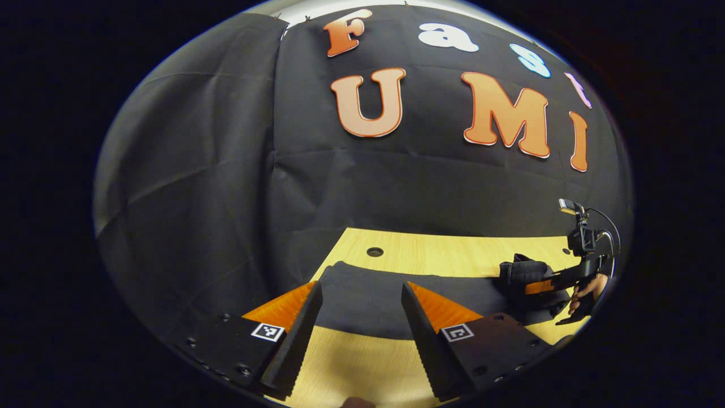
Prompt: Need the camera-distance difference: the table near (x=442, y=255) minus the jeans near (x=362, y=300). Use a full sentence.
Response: How much farther the table near (x=442, y=255) is than the jeans near (x=362, y=300) from the camera: 162 millimeters.

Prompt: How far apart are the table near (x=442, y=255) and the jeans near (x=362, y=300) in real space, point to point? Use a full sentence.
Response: The actual distance between the table near (x=442, y=255) and the jeans near (x=362, y=300) is close to 314 millimeters.

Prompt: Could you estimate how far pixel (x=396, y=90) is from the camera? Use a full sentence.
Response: Pixel (x=396, y=90) has a depth from the camera of 479 millimeters.

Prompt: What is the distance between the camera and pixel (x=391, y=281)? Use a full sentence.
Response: Measured from the camera, pixel (x=391, y=281) is 433 millimeters away.

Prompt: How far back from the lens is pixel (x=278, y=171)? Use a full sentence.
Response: The distance from the camera to pixel (x=278, y=171) is 717 millimeters.

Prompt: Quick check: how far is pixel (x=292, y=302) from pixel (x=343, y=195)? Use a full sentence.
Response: In the real scene, pixel (x=292, y=302) and pixel (x=343, y=195) are separated by 621 millimeters, point to point.

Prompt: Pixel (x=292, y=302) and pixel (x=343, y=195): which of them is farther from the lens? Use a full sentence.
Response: As for pixel (x=292, y=302) and pixel (x=343, y=195), the farther away is pixel (x=343, y=195).

